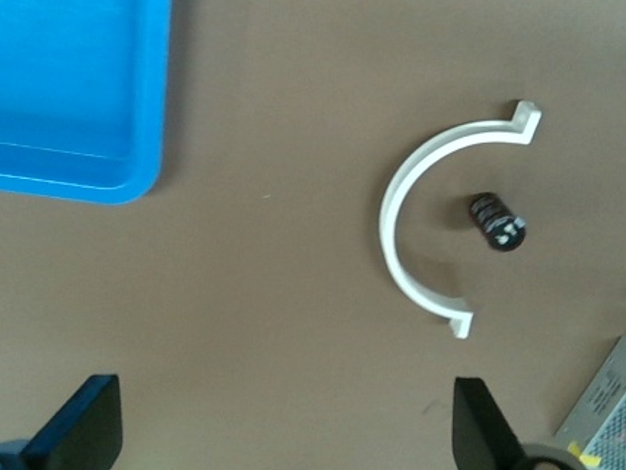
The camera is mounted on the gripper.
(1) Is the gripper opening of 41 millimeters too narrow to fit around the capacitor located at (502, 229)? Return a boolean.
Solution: False
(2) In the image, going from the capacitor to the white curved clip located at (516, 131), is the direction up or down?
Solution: up
